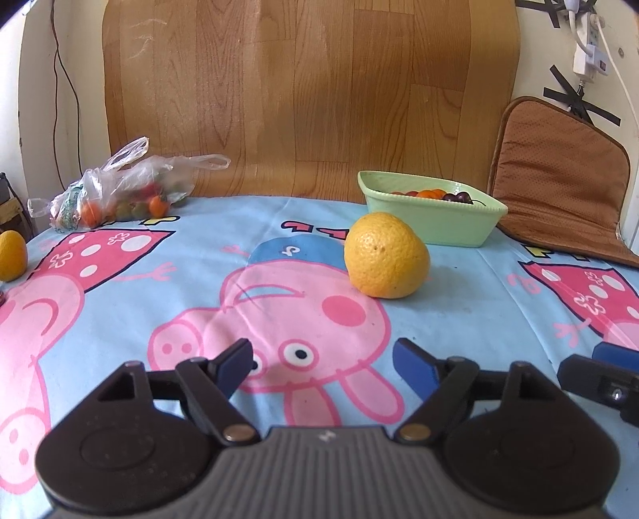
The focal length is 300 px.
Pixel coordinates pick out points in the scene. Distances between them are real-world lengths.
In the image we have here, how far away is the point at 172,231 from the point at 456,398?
13.35 inches

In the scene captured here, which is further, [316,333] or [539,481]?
[316,333]

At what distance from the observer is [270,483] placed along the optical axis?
45 mm

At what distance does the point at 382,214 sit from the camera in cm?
20.6

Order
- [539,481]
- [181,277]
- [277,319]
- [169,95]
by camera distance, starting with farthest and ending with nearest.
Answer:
[169,95] → [181,277] → [277,319] → [539,481]

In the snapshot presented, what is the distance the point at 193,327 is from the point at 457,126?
462 mm

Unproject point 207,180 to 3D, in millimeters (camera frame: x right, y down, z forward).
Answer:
(-197, -154, 444)

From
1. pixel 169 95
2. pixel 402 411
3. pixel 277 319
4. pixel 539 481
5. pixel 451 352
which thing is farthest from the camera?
pixel 169 95

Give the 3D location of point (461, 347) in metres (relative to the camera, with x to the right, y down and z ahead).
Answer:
(0.088, 0.048, 0.177)

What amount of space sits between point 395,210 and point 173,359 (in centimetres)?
23.6

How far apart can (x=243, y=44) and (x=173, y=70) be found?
0.14 meters

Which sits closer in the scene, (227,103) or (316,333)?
(316,333)

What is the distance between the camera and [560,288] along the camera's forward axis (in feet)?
0.78

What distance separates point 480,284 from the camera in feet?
0.79

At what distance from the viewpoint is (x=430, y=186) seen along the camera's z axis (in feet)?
1.39

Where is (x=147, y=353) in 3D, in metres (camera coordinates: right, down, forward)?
(-0.114, 0.050, 0.159)

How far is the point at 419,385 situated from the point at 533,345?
128mm

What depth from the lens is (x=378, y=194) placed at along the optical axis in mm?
281

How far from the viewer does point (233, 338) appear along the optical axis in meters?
0.18

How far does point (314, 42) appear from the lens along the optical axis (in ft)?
1.13

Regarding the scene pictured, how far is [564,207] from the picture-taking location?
418mm

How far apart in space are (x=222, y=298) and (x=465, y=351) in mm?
175

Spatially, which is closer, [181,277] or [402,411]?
[402,411]
